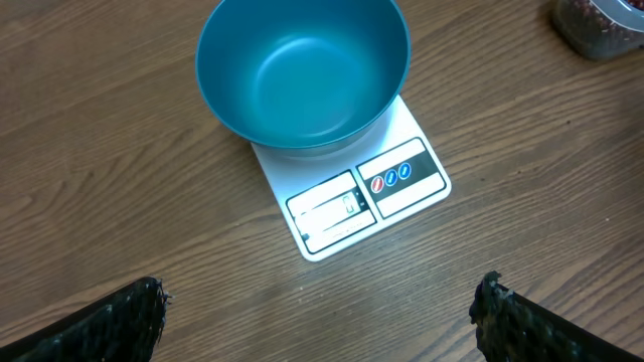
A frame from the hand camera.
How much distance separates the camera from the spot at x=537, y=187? about 309 mm
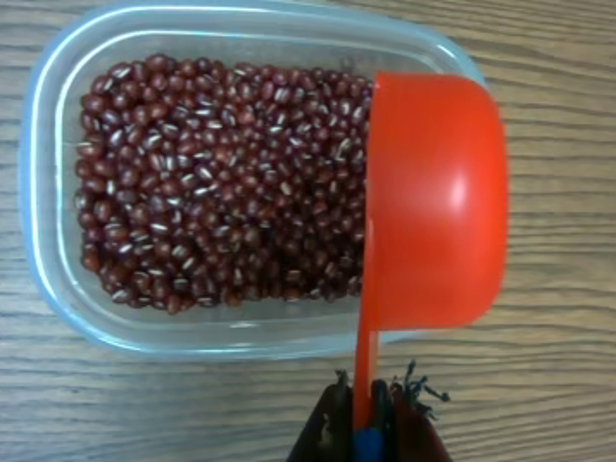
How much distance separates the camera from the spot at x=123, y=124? about 205 mm
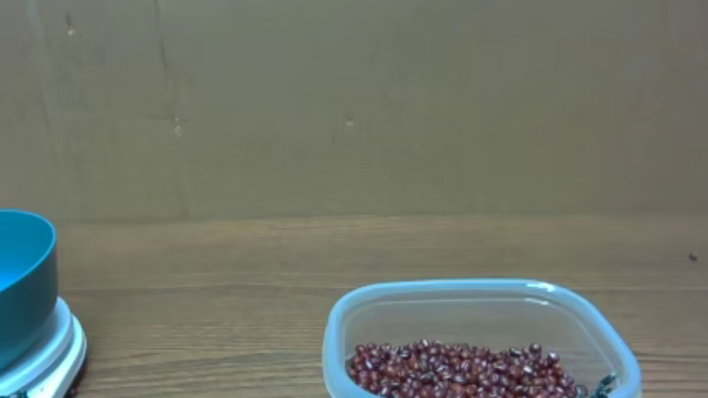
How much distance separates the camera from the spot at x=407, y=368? about 320 mm
